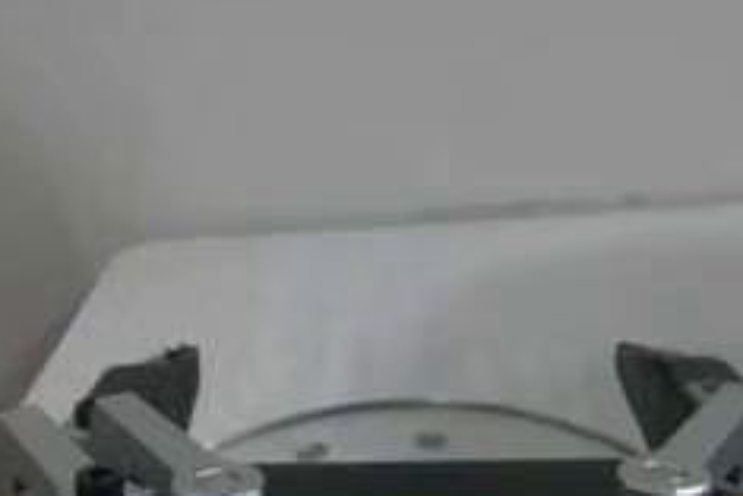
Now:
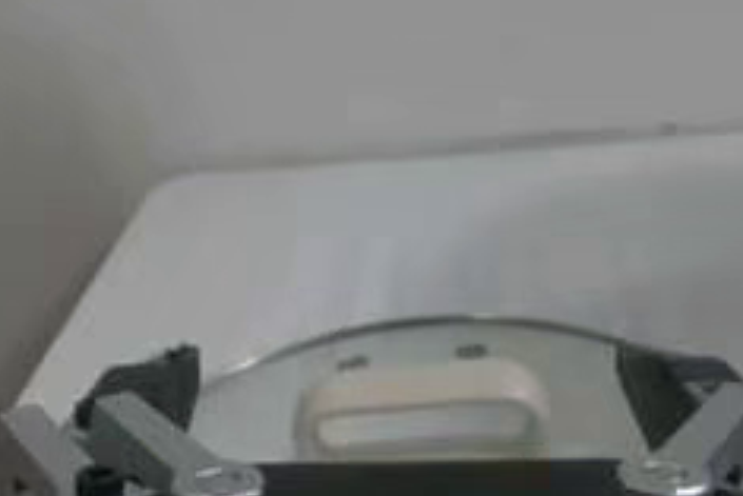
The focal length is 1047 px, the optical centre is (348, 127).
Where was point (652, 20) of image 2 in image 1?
[616, 92]
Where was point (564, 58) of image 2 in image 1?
[529, 128]
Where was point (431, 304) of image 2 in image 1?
[392, 385]
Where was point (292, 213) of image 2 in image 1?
[255, 283]
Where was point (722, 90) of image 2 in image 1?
[685, 161]
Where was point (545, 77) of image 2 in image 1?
[510, 147]
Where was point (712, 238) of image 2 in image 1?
[674, 317]
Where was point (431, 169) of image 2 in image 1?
[396, 238]
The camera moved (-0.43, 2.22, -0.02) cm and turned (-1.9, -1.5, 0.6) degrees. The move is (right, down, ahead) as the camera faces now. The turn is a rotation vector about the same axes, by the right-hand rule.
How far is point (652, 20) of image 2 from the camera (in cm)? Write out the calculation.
Match in image 1: (616, 92)
Lens distortion: small
Corrected for the turn = (616, 92) rotated by (1.9, 1.5, -0.6) degrees = (645, 54)
Parallax in y = 54 - 20 = 34 px
Pixels from centre = 54 - 127 = -73 px
Depth = (focal length * move down - pixels from centre * move ahead) / parallax = (1047 * 2.22 - (-73) * (-0.02)) / 34 = (2324.34 - 1.46) / 34 = 2322.88 / 34 = 68.3 cm
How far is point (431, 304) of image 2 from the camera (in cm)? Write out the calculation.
Match in image 1: (392, 385)
Lens distortion: small
Corrected for the turn = (392, 385) rotated by (1.9, 1.5, -0.6) degrees = (422, 348)
Parallax in y = 348 - 304 = 44 px
Pixels from centre = 348 - 127 = 221 px
Depth = (focal length * move down - pixels from centre * move ahead) / parallax = (1047 * 2.22 - 221 * (-0.02)) / 44 = (2324.34 - (-4.42)) / 44 = 2328.76 / 44 = 52.9 cm
